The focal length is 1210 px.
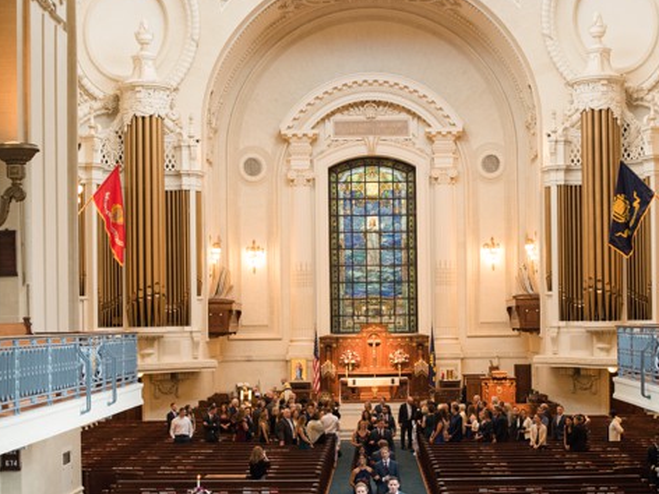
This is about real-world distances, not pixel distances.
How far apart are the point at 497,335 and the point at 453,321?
4.74 feet

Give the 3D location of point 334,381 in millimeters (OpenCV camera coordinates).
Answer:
(148, 4086, 36454)

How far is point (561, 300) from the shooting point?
1289 inches

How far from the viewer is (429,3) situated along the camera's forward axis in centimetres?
3650

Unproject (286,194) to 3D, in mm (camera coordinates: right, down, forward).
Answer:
(-1328, -1629, 38130)

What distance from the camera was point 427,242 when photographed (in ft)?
124

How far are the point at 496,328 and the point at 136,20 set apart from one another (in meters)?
14.0

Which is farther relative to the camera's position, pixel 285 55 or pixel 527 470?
pixel 285 55

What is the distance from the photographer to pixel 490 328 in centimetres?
3705

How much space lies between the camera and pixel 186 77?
112ft

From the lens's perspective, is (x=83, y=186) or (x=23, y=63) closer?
(x=23, y=63)

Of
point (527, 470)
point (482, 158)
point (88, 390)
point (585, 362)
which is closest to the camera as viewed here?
point (88, 390)

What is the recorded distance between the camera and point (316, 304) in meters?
37.7

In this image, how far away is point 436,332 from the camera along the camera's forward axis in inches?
1465

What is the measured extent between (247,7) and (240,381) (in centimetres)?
1111

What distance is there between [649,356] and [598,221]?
15.5 meters

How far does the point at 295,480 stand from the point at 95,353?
4695 millimetres

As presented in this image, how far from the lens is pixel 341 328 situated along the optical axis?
38.5m

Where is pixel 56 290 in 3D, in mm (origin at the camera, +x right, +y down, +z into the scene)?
(-4485, 731, 20022)

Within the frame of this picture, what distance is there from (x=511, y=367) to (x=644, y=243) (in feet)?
22.4

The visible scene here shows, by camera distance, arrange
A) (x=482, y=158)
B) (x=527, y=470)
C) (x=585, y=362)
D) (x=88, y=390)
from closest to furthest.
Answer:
1. (x=88, y=390)
2. (x=527, y=470)
3. (x=585, y=362)
4. (x=482, y=158)

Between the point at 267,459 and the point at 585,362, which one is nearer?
the point at 267,459

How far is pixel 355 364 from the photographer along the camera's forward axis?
37.2m
